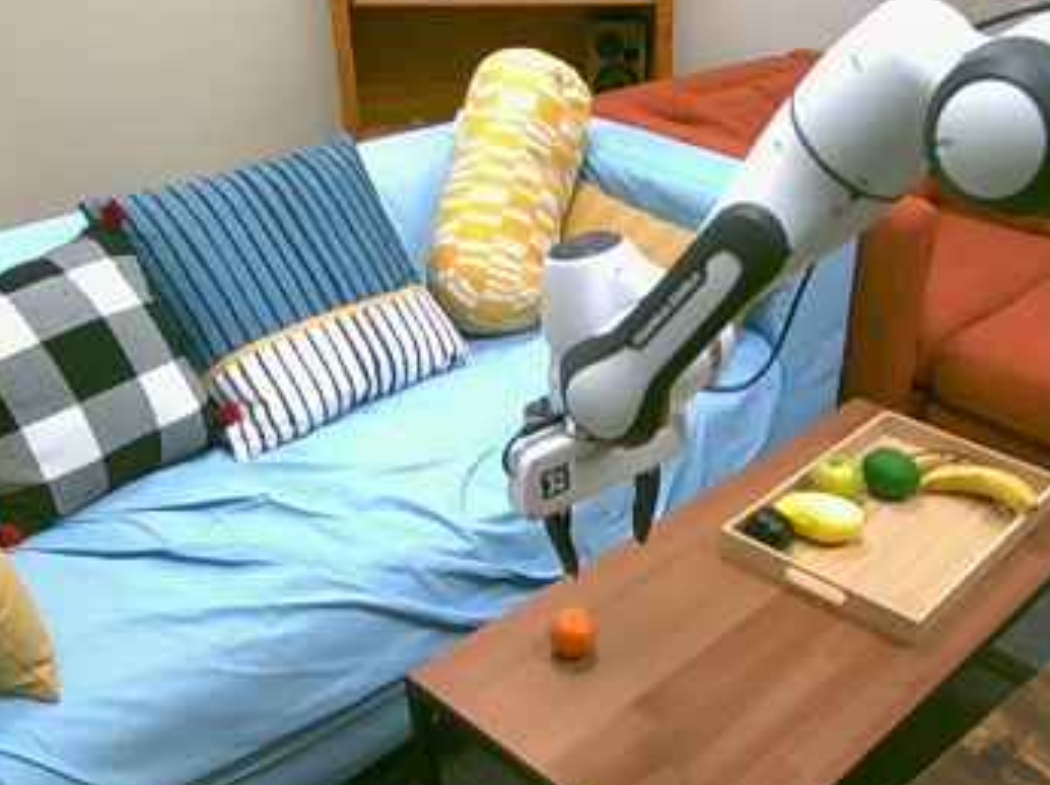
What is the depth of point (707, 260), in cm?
89.1
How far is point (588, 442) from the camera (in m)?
1.151
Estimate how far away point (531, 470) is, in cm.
112.7
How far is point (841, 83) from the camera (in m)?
0.814
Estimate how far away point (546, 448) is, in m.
1.128
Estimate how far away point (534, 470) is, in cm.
112.9
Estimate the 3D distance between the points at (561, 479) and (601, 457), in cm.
4.7
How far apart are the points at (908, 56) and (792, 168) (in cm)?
11.1
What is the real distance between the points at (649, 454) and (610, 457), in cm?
5.0
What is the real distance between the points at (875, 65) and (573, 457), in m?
0.484
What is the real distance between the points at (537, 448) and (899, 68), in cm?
48.6
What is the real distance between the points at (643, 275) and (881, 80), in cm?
30.5
